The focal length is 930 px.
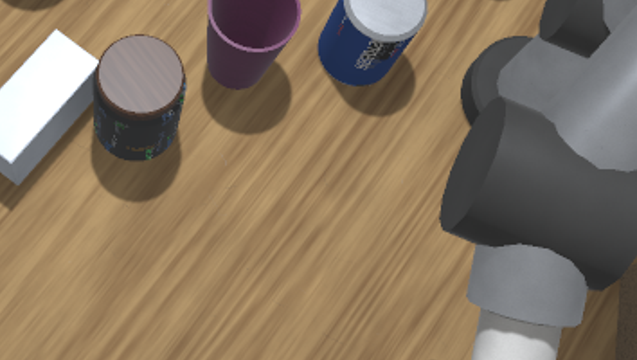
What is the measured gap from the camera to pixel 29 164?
2.556 feet

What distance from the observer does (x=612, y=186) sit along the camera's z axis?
1.728 feet

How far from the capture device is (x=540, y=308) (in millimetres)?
537

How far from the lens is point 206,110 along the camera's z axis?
84.8 cm

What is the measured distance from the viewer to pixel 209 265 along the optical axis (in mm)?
810

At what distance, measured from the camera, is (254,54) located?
0.76 meters

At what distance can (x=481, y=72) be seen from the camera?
88.1 cm

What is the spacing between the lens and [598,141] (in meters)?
0.53

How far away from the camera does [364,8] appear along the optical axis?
78.8 cm
